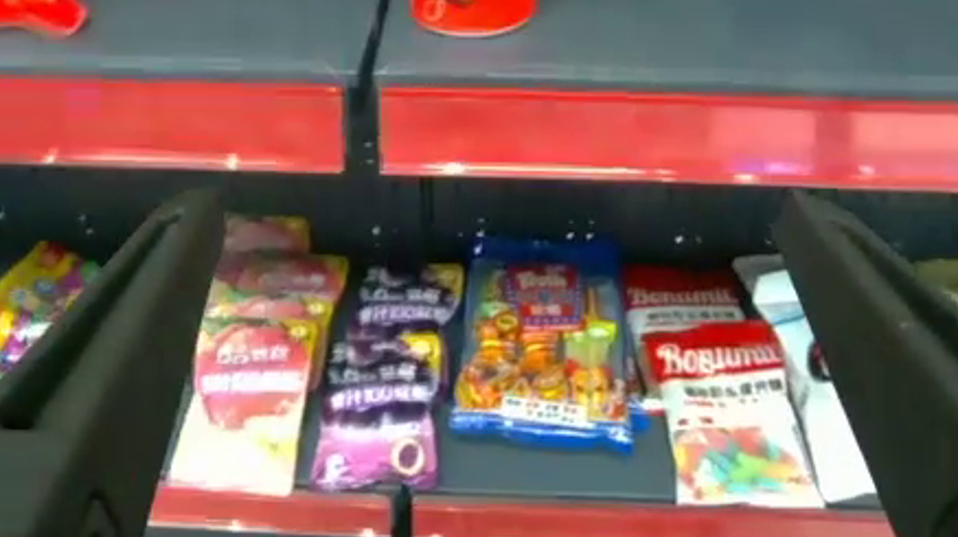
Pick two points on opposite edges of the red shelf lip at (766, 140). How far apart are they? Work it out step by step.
Actual size ≈ 3.9 cm
Endpoints: (766, 182), (768, 97)
Size in pixels = sqrt((768 - 766)^2 + (182 - 97)^2) = 85 px
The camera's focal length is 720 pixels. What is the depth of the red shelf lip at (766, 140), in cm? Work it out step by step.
Depth = focal length * actual size / size in pixels = 720 * 3.9 / 85 = 33.0 cm
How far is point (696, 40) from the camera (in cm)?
35.1
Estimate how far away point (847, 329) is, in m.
0.11
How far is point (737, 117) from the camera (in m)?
0.32
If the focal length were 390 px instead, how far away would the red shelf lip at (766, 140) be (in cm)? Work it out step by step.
Depth = focal length * actual size / size in pixels = 390 * 3.9 / 85 = 17.9 cm
